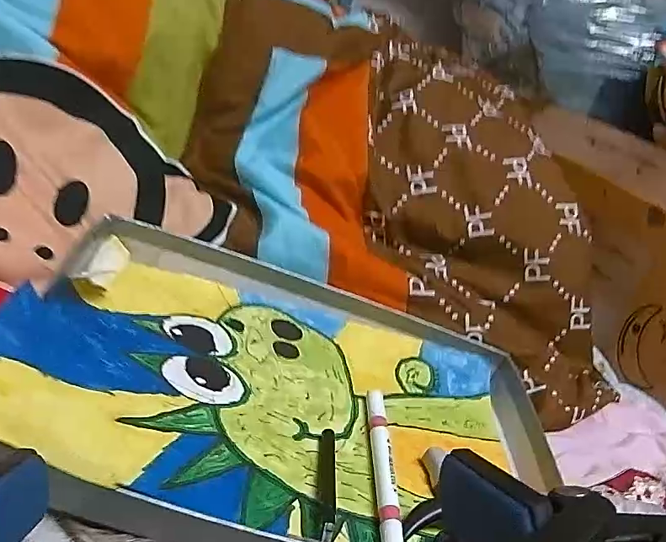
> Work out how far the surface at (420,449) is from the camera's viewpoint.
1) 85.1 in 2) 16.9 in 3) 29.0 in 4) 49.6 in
2
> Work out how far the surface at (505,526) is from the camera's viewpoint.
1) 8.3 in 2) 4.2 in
2
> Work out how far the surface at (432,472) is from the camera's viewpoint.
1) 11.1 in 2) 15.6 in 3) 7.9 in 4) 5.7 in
2
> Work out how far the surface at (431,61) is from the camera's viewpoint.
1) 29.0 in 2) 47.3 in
1
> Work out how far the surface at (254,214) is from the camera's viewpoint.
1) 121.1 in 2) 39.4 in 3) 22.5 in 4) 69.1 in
3
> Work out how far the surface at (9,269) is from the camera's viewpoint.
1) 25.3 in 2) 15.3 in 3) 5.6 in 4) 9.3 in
2
